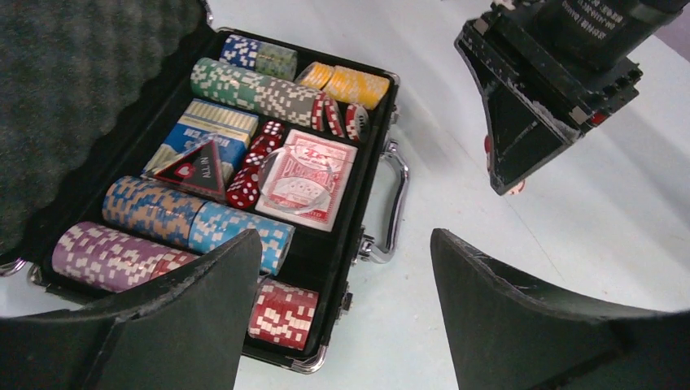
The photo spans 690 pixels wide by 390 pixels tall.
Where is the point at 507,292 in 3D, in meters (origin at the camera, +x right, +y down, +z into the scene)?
(0.037, 0.022, 0.080)

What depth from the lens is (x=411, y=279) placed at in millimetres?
298

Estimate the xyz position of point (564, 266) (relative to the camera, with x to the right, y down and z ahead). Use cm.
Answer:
(20.0, 6.6, 32.1)

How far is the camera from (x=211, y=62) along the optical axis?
32.7 cm

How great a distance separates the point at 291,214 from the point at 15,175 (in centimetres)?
18.3

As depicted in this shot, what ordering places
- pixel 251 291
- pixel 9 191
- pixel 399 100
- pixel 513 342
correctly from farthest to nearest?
pixel 399 100 → pixel 9 191 → pixel 251 291 → pixel 513 342

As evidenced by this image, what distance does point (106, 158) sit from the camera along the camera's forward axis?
0.272 metres

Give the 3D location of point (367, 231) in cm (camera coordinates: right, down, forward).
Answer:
(1.8, 3.2, 31.3)

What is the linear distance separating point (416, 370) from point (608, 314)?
0.769ft

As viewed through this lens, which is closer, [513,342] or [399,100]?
[513,342]

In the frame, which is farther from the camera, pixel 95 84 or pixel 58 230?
pixel 95 84

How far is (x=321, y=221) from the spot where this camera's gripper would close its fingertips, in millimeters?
137

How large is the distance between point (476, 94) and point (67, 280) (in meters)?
0.434

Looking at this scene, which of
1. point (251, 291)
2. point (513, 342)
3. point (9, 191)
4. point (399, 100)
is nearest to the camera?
point (513, 342)

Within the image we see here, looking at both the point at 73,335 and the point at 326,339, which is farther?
the point at 326,339

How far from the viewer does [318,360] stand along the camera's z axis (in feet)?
0.736

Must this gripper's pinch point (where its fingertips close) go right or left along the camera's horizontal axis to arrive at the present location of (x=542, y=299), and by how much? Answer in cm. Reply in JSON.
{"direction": "right", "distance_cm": 4.5}

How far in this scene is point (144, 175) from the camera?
0.275 metres

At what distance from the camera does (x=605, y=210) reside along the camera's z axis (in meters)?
0.360

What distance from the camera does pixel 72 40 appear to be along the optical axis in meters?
0.245

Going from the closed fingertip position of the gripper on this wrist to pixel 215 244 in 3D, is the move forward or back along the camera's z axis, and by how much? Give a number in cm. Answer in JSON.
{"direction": "forward", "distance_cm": 9.9}

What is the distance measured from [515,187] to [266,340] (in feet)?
0.706

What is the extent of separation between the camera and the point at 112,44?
274 millimetres

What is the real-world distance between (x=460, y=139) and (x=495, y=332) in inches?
12.86

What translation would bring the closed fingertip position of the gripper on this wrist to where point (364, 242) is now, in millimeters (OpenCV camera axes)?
(16, 19, 125)

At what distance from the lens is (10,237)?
0.227m

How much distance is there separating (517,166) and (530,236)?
0.387 ft
